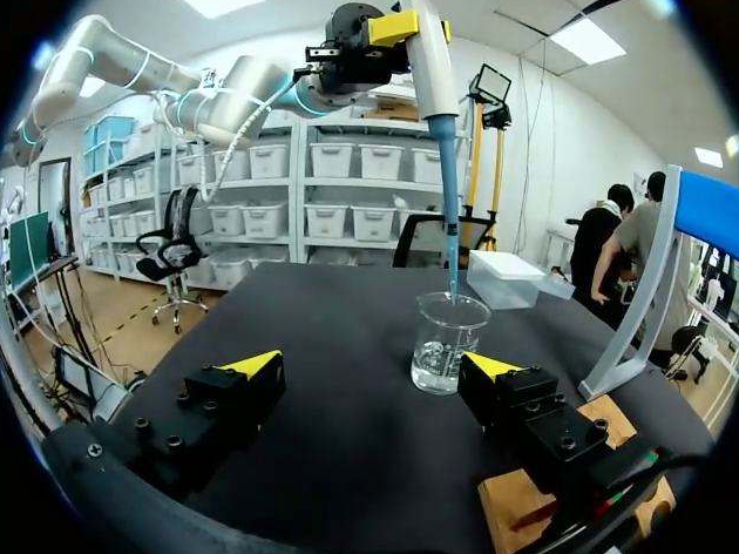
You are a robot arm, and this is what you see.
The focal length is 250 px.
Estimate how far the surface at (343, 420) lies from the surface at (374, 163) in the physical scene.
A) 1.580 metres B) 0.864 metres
A

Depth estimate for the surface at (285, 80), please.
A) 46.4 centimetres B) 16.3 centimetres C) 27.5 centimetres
C

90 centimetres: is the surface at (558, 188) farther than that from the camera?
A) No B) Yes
B

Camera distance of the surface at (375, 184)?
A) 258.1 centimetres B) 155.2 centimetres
B

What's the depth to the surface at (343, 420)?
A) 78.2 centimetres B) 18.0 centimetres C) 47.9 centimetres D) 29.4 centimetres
B

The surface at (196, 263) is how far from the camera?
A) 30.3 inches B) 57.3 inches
B

